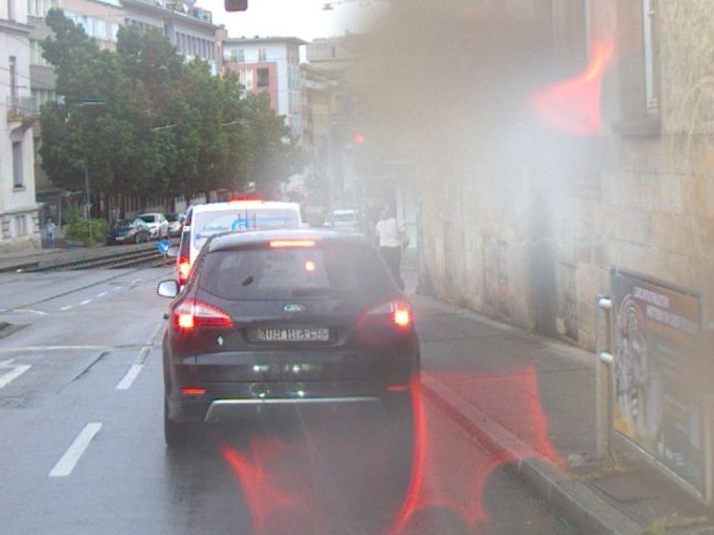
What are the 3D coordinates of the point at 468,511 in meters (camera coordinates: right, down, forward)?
(0.59, 1.23, 9.04)

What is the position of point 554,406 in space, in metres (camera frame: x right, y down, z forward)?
(1.42, 0.95, 12.31)

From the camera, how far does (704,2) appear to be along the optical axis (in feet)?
42.8

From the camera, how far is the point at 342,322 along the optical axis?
11090 millimetres

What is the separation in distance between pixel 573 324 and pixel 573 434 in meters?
8.09

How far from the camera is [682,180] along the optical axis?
13.8 metres

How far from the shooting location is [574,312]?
1868 cm

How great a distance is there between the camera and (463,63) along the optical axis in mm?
26289

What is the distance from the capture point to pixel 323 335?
11.1 metres

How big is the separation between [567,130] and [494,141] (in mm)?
5022

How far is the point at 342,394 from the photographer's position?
11.0m

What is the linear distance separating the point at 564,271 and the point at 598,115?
2642 millimetres

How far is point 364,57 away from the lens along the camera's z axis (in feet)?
107

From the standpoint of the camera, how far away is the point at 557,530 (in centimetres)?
838

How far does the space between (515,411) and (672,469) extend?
3.63m

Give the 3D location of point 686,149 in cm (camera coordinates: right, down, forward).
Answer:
(264, -90, 1372)

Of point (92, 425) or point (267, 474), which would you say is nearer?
point (267, 474)

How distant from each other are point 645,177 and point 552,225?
15.2 ft

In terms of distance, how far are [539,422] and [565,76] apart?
749 cm
